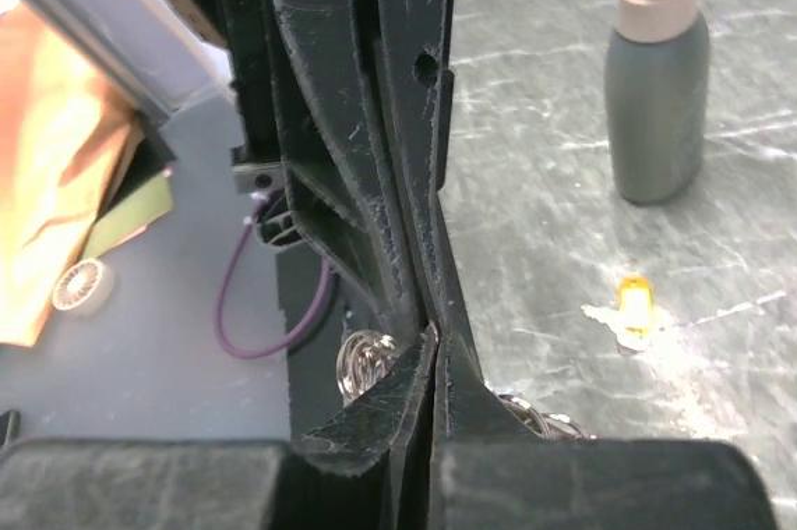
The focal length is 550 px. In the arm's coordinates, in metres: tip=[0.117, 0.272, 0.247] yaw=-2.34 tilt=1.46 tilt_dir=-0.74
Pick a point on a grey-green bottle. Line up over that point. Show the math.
Grey-green bottle: pixel (659, 48)
Going straight down, the gripper lands at: (569, 504)
Gap right in the picture ≈ 0.098 m
Gap up in the picture ≈ 0.223 m
Picture right, in the arm's axes = (cos(yaw), sin(yaw)) = (cos(-2.34), sin(-2.34)) = (-0.696, -0.718)
Picture up, in the arm's axes = (-sin(yaw), cos(yaw)) = (0.718, -0.696)
Move = gap right × picture right + gap up × picture up = 0.098 × (-0.696, -0.718) + 0.223 × (0.718, -0.696) = (0.092, -0.226) m
Goal = tip + move = (0.117, 0.272) + (0.092, -0.226) = (0.209, 0.046) m
Length of the move = √(0.092² + (-0.226)²) = 0.244 m
Lined up to begin with (within 0.02 m)? 0.244 ≥ 0.02, so no
